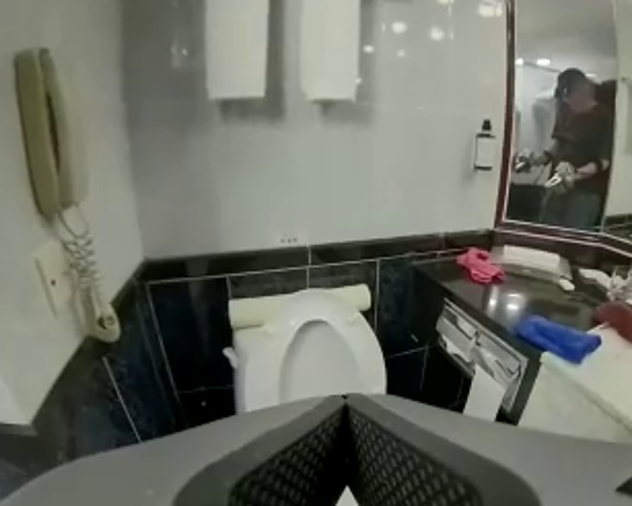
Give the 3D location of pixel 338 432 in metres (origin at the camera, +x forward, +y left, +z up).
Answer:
(0.098, -0.007, -0.062)

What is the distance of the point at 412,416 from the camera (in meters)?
0.089

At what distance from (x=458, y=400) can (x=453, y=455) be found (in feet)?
5.167

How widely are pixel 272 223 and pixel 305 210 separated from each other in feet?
0.319

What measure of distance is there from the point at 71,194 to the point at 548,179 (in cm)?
128.1

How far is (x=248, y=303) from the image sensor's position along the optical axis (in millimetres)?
865

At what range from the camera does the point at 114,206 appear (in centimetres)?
62.3

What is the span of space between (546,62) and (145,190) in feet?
4.313

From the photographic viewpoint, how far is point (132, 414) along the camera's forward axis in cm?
58.0

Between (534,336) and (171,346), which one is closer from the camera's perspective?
(534,336)

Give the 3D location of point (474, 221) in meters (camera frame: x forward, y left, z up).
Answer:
(1.016, -0.561, 0.111)

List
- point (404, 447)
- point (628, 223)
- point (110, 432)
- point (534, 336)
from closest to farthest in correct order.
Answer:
point (404, 447), point (110, 432), point (534, 336), point (628, 223)

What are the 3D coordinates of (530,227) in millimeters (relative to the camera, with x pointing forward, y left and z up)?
(976, -774, 89)

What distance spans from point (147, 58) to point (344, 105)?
0.519 meters

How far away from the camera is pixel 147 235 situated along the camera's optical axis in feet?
2.554

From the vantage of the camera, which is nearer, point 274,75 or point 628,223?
point 274,75

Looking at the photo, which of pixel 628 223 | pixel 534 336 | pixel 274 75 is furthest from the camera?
pixel 628 223

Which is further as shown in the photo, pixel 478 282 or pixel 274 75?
pixel 478 282

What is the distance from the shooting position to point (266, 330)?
0.703m

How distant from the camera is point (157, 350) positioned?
0.837 metres

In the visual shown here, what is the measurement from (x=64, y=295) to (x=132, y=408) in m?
0.335

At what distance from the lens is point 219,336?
921 millimetres

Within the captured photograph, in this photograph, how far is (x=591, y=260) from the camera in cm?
86.3
